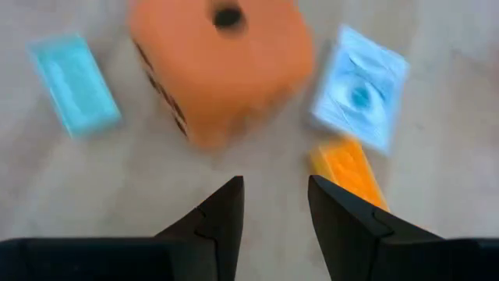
how far away is the yellow block at pixel 340,164 from the camera in this shot -> 178mm
How far laterally do the gripper fingers have to travel to be aligned with the yellow block at pixel 340,164? -> Right by 53mm
